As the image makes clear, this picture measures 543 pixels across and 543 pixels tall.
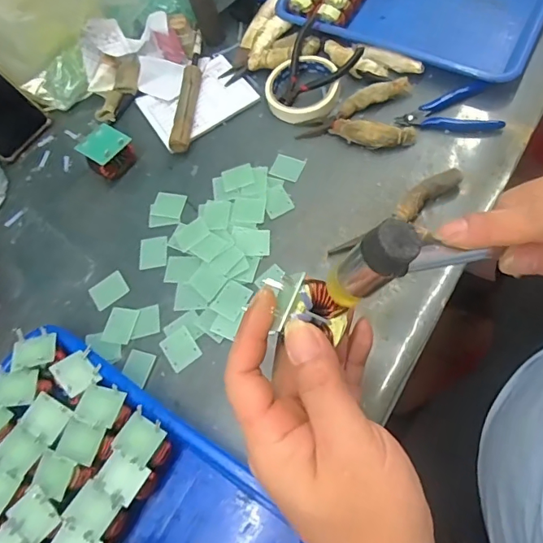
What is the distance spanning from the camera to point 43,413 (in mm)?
437

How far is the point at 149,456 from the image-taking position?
409mm

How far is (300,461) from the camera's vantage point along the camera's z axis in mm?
234

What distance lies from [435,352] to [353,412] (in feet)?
1.20

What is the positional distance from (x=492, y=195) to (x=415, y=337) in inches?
7.00

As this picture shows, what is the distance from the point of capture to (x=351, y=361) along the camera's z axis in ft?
0.96

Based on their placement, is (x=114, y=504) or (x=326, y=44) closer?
(x=114, y=504)

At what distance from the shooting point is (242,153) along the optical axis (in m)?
0.55

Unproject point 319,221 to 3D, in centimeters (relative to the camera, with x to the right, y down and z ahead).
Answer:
(5.3, -5.6, 50.0)

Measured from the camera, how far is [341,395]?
0.777 feet

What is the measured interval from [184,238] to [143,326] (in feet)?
0.32

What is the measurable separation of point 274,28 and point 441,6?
23.0cm

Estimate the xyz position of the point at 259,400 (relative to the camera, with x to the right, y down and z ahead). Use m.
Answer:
(-0.005, 0.064, 0.250)

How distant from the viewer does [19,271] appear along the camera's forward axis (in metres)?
0.55

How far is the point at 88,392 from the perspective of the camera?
435 millimetres

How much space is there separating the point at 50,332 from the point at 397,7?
0.57 meters

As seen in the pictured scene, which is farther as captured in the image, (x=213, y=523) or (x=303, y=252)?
(x=303, y=252)

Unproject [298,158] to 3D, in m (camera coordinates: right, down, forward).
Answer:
(0.033, -0.134, 0.534)

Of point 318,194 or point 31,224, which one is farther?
point 31,224

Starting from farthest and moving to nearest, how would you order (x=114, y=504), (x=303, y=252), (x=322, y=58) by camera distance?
(x=322, y=58)
(x=303, y=252)
(x=114, y=504)

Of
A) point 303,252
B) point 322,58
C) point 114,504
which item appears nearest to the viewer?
point 114,504

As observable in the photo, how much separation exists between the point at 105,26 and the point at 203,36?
4.87 inches

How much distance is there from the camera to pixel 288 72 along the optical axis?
57.0 cm
